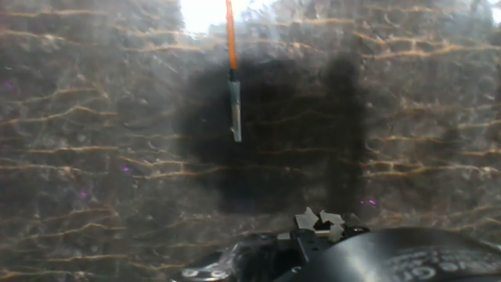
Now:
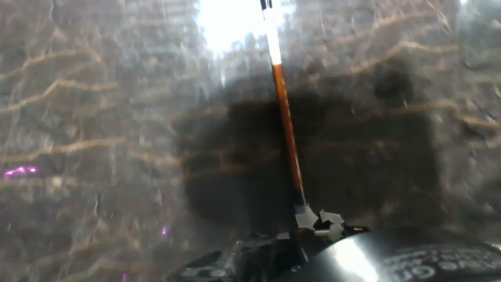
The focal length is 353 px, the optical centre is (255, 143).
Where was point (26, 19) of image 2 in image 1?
out of view
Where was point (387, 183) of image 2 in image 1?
[299, 76]
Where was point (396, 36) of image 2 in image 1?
out of view
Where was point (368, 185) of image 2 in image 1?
[284, 75]
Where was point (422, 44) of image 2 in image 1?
out of view
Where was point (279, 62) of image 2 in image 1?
out of view
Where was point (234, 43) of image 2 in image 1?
out of view
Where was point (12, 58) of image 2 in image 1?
out of view
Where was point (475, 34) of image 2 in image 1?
out of view
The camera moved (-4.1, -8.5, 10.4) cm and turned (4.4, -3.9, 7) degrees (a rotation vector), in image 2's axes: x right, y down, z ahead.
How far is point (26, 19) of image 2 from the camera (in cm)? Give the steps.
Match in image 1: out of view, so can't triangulate
Estimated depth ≈ 25.2 cm
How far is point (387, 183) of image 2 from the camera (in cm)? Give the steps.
Match in image 1: (299, 76)
Lens distortion: small
Corrected for the turn = (299, 76) rotated by (-4.4, 3.9, -7) degrees = (316, 97)
Parallax in y = 97 − 183 = -86 px
Pixels from centre = 97 − 143 = -46 px
Depth = (focal length × move down − pixels from centre × move ahead) ÷ parallax = (353 × (-8.5) − (-46) × 10.4) ÷ (-86) = (-3000.5 − (-478.4)) ÷ (-86) = -2522.1 ÷ (-86) = 29.3 cm
